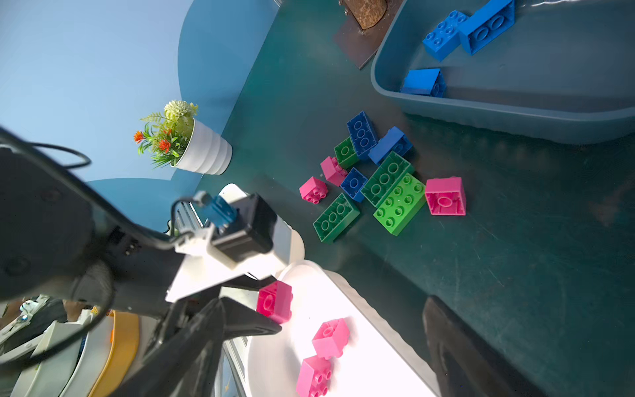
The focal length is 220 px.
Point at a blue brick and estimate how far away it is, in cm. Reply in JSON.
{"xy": [442, 40], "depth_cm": 28.1}
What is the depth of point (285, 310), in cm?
22.1
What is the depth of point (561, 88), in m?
0.207
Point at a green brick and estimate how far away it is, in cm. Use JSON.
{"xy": [404, 201], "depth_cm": 25.0}
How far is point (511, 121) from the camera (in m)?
0.191
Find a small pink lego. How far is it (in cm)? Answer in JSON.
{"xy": [444, 191], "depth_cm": 21.6}
